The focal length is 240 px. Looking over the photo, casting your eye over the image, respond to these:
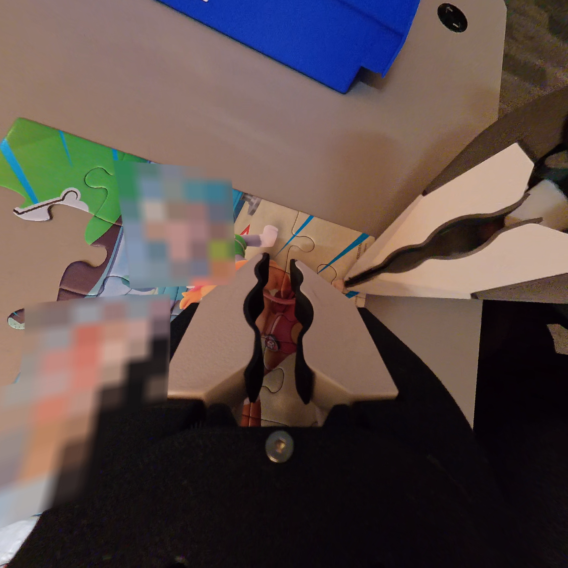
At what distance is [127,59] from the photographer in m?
0.160

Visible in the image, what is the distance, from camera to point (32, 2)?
15.3 cm

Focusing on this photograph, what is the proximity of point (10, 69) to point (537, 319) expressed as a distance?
503 mm

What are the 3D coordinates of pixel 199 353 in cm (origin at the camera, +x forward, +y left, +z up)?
(7.5, 2.7, -2.2)

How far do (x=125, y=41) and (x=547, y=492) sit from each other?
1.303ft

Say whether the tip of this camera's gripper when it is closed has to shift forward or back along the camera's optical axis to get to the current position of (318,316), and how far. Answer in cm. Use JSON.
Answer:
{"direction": "back", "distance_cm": 6.2}

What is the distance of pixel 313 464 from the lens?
4.8cm

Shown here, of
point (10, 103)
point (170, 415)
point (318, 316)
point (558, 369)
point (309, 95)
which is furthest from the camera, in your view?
point (558, 369)

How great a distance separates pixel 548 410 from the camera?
0.177 meters

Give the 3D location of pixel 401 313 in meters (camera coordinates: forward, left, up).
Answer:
(0.168, -0.082, -0.021)

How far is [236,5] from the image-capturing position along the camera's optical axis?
6.20 inches

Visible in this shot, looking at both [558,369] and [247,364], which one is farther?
[558,369]

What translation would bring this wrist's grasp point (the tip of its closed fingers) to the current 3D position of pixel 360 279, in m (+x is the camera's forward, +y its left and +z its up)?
(-0.004, -0.048, -0.012)

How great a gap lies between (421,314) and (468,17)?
12.47 inches

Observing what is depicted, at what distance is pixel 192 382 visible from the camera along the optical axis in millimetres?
67

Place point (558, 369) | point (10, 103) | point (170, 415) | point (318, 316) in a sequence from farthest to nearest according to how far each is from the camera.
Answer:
point (558, 369)
point (10, 103)
point (318, 316)
point (170, 415)

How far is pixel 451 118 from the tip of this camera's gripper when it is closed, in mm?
209

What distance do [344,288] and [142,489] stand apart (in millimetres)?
140

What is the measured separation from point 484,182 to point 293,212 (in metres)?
0.103

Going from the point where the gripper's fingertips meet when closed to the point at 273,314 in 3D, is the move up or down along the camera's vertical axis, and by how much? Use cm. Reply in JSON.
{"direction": "down", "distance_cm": 3.4}

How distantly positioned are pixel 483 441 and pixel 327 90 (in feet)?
0.952

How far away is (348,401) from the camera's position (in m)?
0.064

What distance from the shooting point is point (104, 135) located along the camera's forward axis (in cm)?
14.8

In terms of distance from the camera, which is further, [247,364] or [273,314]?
[273,314]

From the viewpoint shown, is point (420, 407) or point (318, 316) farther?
point (318, 316)

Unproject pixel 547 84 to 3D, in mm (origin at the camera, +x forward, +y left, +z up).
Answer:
(1452, -1607, 1217)

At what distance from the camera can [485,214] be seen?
0.113 meters
